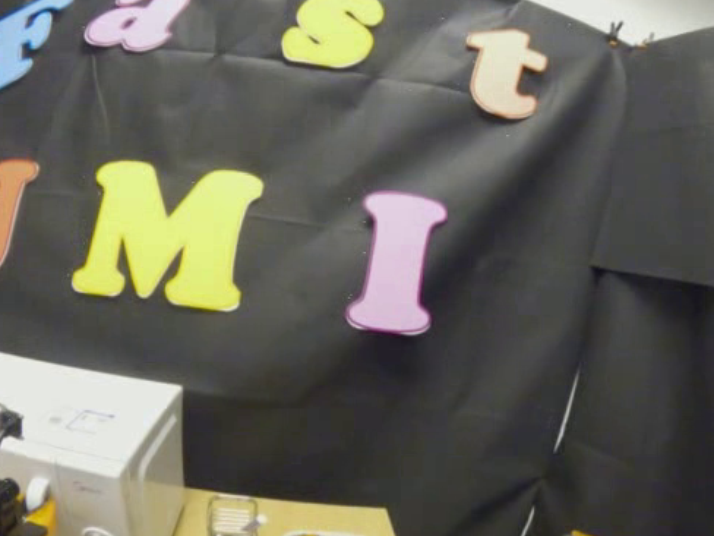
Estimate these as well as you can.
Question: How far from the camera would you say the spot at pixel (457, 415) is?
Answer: roughly 959 mm

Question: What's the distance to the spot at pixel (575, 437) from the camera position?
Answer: roughly 913 mm

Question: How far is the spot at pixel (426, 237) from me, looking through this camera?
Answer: roughly 957 mm

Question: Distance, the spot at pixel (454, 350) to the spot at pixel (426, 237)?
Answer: roughly 276 mm

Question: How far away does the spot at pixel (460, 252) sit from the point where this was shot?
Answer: roughly 961 mm

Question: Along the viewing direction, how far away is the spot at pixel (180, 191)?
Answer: roughly 919 mm

